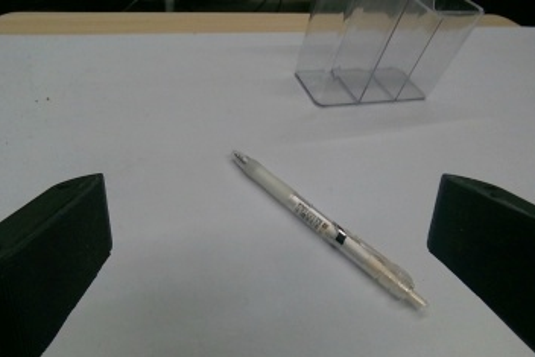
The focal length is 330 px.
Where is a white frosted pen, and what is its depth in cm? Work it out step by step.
Location: (385, 271)
Endpoints: (232, 153), (426, 304)
Apparent span = sqrt((426 - 232)^2 + (304 - 153)^2) = 246 px
Real span: about 15.3 cm
Depth = focal length * real span / apparent span = 330 * 15.3 / 246 = 20.5 cm
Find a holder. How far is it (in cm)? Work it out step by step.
Location: (380, 46)
Endpoints: (300, 53), (455, 53)
Apparent span = 455 - 300 = 155 px
Real span: about 13.6 cm
Depth = focal length * real span / apparent span = 330 * 13.6 / 155 = 29.0 cm
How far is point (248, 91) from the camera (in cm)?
29.9
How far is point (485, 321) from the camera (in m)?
0.187
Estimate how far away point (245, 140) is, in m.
0.257
